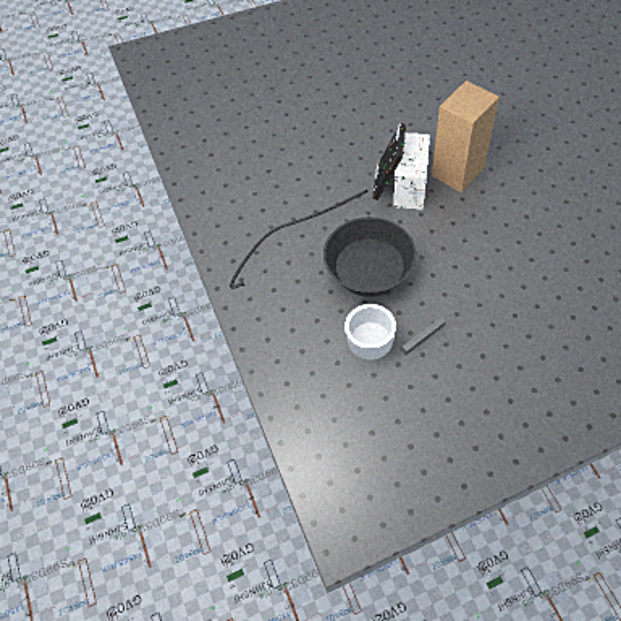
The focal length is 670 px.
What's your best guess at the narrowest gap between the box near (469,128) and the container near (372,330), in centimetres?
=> 25.9 centimeters.
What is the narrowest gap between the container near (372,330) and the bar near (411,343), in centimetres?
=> 1.3 centimeters.
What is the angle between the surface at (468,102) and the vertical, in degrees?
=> 90°.
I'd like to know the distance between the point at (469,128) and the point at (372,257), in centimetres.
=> 22.1 centimeters.
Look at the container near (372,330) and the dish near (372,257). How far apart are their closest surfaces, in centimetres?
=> 1.9 centimeters.
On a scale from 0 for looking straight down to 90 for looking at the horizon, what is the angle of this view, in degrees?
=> 32°.
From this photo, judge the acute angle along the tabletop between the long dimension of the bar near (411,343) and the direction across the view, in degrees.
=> 38°.
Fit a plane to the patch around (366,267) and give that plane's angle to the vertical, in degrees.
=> 90°.
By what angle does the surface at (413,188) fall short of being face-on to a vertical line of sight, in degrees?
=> 90°.
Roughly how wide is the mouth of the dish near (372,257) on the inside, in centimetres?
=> 12.0 centimeters.
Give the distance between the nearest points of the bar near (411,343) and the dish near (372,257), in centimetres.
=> 6.9 centimeters.
